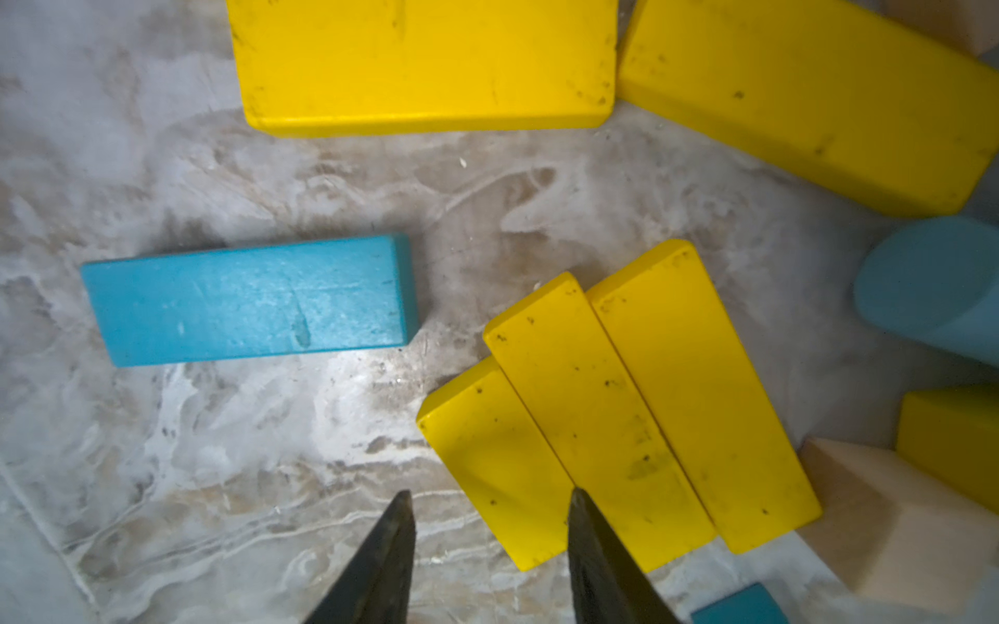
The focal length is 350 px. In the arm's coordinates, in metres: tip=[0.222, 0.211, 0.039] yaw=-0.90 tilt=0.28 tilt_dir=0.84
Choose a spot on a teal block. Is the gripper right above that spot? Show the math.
Teal block: pixel (328, 295)
Where the gripper would land: (495, 482)
Gap right in the image ≈ -0.046 m
Gap up in the image ≈ 0.053 m
Image right, in the arm's axes = (cos(yaw), sin(yaw)) = (cos(-0.90), sin(-0.90)) = (0.622, -0.783)
Image up, in the arm's axes = (-sin(yaw), cos(yaw)) = (0.783, 0.622)
Move = gap right × image right + gap up × image up = -0.046 × (0.622, -0.783) + 0.053 × (0.783, 0.622) = (0.013, 0.069) m
Target = tip + move = (0.222, 0.211) + (0.013, 0.069) = (0.235, 0.280) m
Distance to move = √(0.013² + 0.069²) = 0.070 m
Lined up (within 0.02 m)? 0.070 ≥ 0.02, so no
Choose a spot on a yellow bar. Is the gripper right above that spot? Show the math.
Yellow bar: pixel (657, 304)
Where the gripper would land: (495, 482)
Gap right in the image ≈ 0.043 m
Gap up in the image ≈ 0.051 m
Image right, in the arm's axes = (cos(yaw), sin(yaw)) = (cos(-0.90), sin(-0.90)) = (0.622, -0.783)
Image up, in the arm's axes = (-sin(yaw), cos(yaw)) = (0.783, 0.622)
Move = gap right × image right + gap up × image up = 0.043 × (0.622, -0.783) + 0.051 × (0.783, 0.622) = (0.067, -0.002) m
Target = tip + move = (0.222, 0.211) + (0.067, -0.002) = (0.289, 0.209) m
Distance to move = √(0.067² + (-0.002)²) = 0.067 m
Lined up (within 0.02 m)? 0.067 ≥ 0.02, so no
